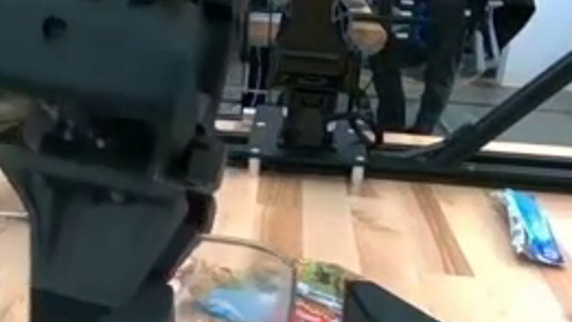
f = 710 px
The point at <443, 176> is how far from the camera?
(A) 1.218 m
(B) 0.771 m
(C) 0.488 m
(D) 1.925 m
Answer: B
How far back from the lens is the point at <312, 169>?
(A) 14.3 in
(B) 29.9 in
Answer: B
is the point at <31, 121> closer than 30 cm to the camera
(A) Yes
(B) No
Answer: A
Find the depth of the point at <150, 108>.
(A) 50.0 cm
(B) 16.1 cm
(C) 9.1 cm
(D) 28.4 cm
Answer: B
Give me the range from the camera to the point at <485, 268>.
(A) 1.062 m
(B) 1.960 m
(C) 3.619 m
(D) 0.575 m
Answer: D
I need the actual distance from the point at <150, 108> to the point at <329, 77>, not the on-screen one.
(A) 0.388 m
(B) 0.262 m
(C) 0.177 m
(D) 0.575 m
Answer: D
